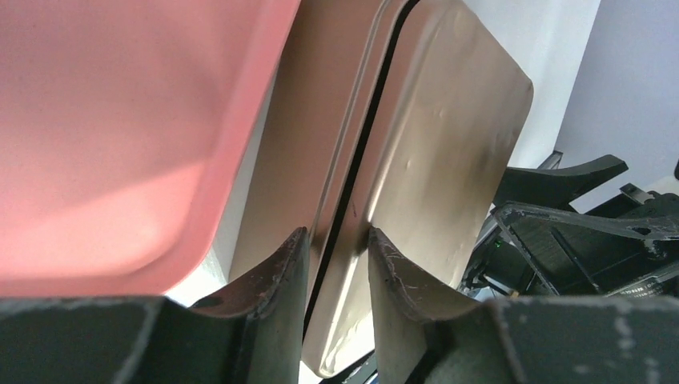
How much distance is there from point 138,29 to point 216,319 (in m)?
0.12

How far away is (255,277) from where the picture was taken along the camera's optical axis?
9.1cm

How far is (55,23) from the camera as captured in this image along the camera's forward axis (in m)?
0.10

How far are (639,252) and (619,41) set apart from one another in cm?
51.4

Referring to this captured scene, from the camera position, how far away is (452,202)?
0.20m

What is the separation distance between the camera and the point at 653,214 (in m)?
0.23

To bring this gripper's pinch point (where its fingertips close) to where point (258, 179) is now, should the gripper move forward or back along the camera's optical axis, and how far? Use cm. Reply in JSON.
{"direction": "forward", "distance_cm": 2.1}

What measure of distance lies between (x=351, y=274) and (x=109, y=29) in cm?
12.4

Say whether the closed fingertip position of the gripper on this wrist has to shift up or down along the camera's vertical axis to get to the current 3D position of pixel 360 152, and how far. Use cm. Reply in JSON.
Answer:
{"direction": "up", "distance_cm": 3.4}

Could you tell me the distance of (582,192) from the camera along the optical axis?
0.929ft

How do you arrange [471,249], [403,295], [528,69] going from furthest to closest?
[528,69]
[471,249]
[403,295]

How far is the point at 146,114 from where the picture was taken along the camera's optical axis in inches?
5.16

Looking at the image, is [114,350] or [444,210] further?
[444,210]

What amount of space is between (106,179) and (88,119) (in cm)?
2.3

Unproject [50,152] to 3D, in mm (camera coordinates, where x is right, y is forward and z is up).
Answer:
(-98, 115, 14)

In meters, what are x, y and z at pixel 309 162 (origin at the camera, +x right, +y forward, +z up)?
(-0.013, 0.145, 0.013)

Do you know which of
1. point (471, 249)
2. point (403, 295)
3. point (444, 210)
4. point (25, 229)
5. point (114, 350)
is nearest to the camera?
point (114, 350)

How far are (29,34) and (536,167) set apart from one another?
66.5 cm

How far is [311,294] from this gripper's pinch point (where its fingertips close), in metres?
0.03

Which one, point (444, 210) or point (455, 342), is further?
point (444, 210)

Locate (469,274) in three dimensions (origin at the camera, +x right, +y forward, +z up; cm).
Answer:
(19.6, 52.4, -12.3)

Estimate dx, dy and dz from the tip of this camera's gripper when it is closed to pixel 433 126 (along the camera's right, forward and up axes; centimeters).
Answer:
(4.3, 0.4, 4.8)

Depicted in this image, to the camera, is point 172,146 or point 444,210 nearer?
point 172,146

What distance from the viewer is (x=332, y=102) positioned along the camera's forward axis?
13.9cm

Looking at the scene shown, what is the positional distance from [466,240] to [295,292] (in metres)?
0.18

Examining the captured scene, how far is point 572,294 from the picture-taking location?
0.22 m

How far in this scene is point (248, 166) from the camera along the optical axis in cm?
17.2
